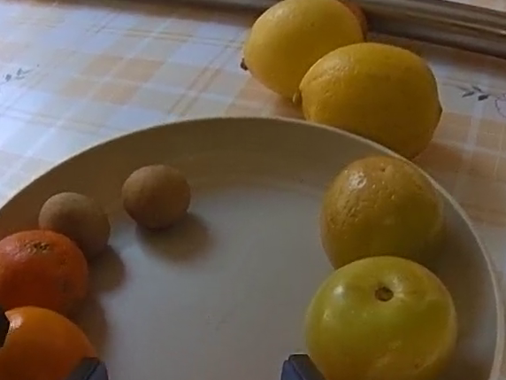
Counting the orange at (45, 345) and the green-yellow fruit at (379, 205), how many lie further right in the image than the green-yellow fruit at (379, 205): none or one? none
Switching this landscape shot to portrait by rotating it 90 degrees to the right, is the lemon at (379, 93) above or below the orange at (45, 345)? below
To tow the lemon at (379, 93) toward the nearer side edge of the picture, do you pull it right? yes
